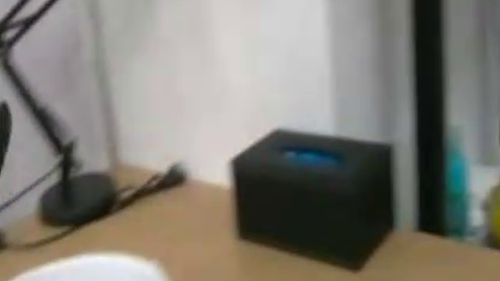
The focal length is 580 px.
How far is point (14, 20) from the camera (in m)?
1.044
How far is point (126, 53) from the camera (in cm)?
114.9
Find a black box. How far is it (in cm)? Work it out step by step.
Location: (311, 193)
Edges: (235, 188), (392, 210)
Apparent span = sqrt((392 - 235)^2 + (210 - 188)^2) = 159 px
Actual span ≈ 22.0 cm
Depth = focal length * actual span / apparent span = 580 * 22.0 / 159 = 80.3 cm
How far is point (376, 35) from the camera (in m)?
0.949
